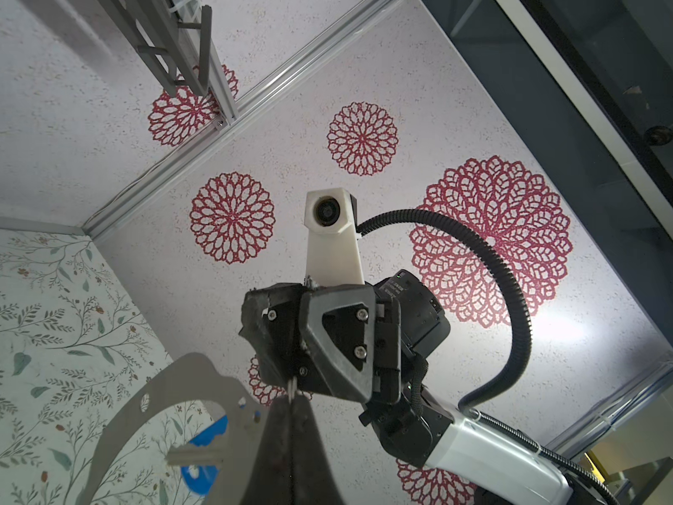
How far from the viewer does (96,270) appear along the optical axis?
0.500m

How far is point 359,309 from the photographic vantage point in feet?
0.607

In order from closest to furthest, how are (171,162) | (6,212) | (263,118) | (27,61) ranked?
1. (27,61)
2. (6,212)
3. (171,162)
4. (263,118)

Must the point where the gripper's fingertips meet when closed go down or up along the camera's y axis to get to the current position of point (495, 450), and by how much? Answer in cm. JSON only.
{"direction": "down", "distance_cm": 13.2}

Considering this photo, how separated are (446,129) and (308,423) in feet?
2.537

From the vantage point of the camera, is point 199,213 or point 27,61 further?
point 199,213

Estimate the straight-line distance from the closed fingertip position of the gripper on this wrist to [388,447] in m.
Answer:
0.224

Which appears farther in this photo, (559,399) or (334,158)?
(559,399)

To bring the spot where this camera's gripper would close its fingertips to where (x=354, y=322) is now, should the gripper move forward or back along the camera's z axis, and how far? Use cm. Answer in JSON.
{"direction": "forward", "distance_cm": 9.2}

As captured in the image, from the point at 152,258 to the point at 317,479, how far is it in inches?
28.29

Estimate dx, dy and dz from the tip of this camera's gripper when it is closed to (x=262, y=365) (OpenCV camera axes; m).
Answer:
(-0.029, 0.013, 0.073)

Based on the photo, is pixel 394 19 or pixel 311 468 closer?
pixel 311 468

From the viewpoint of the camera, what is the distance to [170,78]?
327mm

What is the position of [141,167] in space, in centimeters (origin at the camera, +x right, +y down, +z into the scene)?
(-43.7, -17.9, 56.8)

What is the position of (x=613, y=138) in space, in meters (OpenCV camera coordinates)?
(1.408, -0.552, 1.732)

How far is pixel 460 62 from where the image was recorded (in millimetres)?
736

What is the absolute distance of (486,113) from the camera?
745 mm

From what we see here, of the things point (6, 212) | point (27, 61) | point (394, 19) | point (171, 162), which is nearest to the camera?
point (27, 61)

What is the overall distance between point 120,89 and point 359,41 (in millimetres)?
553

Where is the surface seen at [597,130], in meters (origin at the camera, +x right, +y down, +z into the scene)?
(1.358, -0.608, 1.758)

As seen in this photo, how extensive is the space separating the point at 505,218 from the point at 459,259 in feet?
0.468

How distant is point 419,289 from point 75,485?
0.422 meters

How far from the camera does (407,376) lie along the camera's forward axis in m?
0.288

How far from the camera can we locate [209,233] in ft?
2.126

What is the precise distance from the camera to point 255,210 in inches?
26.19

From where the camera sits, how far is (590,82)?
1635mm

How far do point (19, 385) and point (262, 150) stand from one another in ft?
1.897
